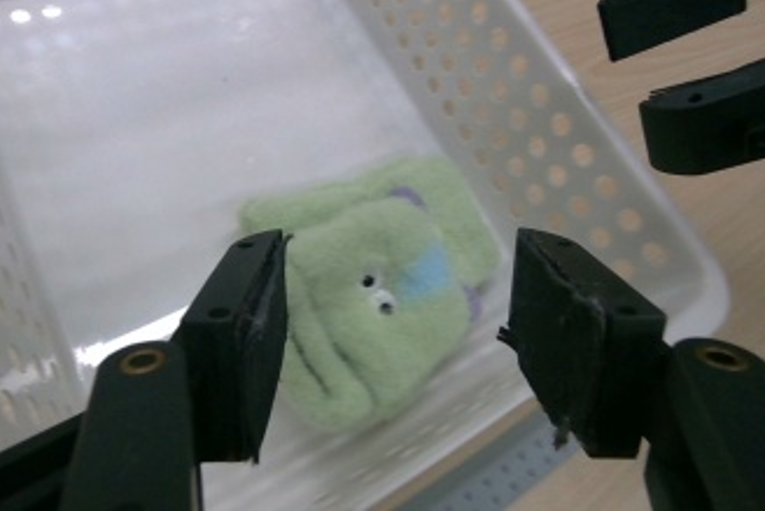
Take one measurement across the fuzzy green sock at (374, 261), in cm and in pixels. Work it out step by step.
True size ≈ 8.2 cm
Endpoints: (353, 181), (411, 397)
Size in the image = √((411 − 353)² + (397 − 181)²) = 224 px
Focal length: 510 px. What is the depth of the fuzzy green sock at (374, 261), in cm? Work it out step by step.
Distance = focal length × true size ÷ size in the image = 510 × 8.2 ÷ 224 = 18.7 cm
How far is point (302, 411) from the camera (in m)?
0.158
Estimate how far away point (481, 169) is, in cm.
24.6
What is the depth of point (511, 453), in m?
0.128
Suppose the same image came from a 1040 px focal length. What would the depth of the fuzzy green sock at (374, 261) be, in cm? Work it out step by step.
Distance = focal length × true size ÷ size in the image = 1040 × 8.2 ÷ 224 = 38.1 cm
